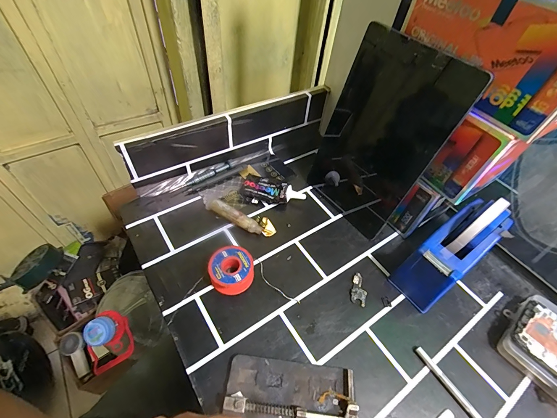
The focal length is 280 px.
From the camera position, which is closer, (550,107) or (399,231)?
(550,107)

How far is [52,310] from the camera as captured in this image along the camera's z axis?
95.0cm

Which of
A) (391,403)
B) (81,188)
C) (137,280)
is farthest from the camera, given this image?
(81,188)

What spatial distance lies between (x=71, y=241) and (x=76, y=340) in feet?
1.243

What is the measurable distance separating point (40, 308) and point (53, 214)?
0.323 metres

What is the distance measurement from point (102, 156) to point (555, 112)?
106.5cm

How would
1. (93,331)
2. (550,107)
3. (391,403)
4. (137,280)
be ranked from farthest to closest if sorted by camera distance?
1. (137,280)
2. (93,331)
3. (391,403)
4. (550,107)

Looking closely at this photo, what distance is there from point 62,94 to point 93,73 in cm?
9.9

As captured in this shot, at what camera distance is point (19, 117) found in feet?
2.429

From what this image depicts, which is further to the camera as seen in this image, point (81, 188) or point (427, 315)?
point (81, 188)

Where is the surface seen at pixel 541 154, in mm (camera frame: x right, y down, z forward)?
(308, -64, 331)

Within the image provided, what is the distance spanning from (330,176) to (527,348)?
0.335 meters

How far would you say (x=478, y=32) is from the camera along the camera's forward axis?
25.9cm

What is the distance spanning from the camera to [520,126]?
0.259 m

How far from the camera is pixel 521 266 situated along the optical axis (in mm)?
405

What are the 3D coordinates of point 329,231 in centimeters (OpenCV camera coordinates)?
(7.6, 3.3, 42.0)

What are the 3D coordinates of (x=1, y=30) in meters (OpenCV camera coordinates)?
(-0.597, -0.385, 0.608)

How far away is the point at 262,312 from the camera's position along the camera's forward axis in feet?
1.104

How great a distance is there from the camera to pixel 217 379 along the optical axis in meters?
0.292

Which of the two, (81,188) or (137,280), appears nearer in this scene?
(137,280)

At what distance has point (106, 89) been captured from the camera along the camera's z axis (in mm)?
826

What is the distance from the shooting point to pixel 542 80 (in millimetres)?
236

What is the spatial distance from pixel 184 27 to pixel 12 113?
0.496 meters
